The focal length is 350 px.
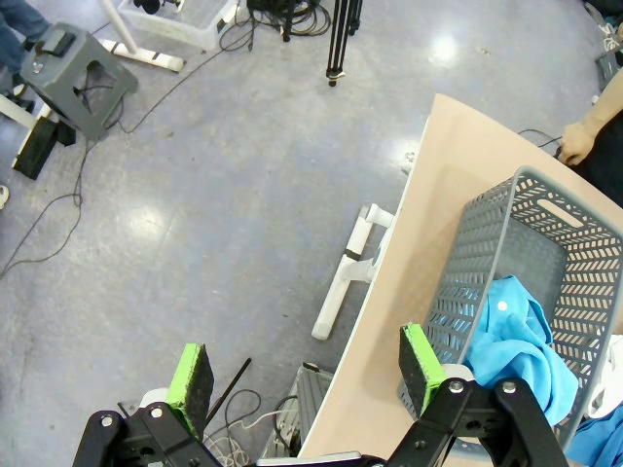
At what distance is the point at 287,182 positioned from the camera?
51.62 inches

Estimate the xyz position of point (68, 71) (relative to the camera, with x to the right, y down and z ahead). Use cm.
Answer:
(-83.4, -56.6, 91.9)

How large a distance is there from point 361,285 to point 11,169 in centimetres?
172.8

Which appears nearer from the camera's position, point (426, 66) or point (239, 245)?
point (239, 245)

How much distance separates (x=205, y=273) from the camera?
1.26 meters

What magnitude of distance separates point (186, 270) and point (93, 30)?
1.41 m

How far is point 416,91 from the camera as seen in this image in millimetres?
1390

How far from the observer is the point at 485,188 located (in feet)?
1.44

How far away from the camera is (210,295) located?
1.25 m

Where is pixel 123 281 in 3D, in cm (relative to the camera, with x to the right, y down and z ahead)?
(-72.7, 18.2, 123.4)

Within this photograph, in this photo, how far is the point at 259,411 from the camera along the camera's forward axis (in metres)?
1.21

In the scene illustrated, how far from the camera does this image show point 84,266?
123.1 cm

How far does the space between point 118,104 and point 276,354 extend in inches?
48.92

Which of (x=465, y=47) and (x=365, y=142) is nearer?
(x=365, y=142)

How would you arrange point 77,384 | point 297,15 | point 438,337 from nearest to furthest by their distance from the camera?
point 438,337, point 77,384, point 297,15

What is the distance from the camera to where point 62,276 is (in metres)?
1.22

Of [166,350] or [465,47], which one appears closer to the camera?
[166,350]

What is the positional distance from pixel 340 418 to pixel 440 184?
0.33m

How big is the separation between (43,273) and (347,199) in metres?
1.34

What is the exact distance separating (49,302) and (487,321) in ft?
5.19

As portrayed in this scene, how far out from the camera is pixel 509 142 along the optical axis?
451 mm

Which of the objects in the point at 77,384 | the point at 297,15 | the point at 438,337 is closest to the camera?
the point at 438,337

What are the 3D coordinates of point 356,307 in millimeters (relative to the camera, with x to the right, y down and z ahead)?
(174, 270, 1274)
